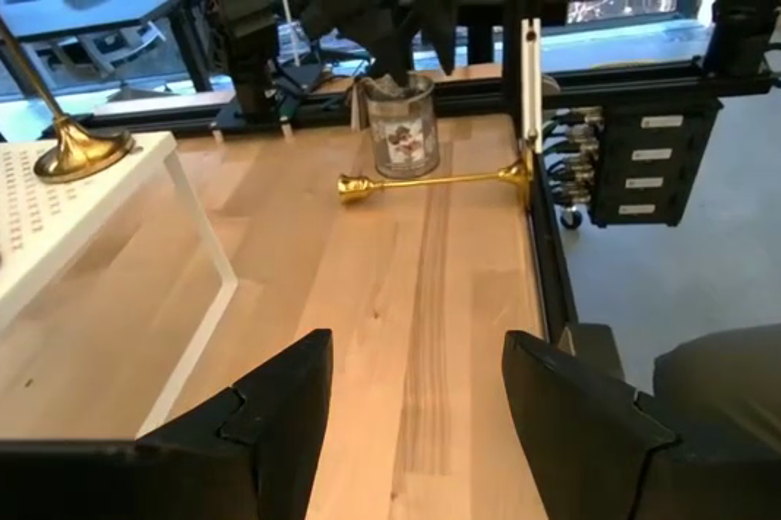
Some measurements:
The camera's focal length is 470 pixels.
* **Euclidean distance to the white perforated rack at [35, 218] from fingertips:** 27.4 cm.
